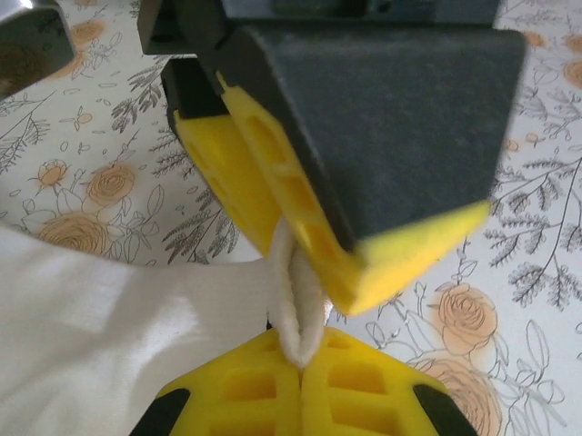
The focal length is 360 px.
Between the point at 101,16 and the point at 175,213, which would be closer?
the point at 175,213

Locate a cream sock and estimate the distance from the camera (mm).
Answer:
(91, 336), 156 mm

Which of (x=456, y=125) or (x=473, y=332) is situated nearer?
(x=456, y=125)

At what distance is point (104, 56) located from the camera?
271 mm

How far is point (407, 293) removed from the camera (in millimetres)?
167

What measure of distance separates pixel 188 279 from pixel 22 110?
0.185 metres

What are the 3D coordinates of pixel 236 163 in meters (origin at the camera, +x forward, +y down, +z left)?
(0.108, -0.017, 0.017)

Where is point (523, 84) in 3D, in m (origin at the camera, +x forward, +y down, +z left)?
(0.249, -0.095, -0.163)

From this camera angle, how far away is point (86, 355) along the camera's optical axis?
151 millimetres

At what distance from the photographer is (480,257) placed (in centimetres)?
17.7

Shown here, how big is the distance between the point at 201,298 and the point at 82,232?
0.262ft

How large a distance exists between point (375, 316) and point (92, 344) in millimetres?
126

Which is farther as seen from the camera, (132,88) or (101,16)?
(101,16)

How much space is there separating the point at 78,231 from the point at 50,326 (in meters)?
0.051

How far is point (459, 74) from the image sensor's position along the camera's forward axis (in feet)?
0.200

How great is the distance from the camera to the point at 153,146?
0.720ft

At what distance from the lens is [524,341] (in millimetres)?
155

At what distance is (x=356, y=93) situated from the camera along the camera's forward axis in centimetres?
5.2
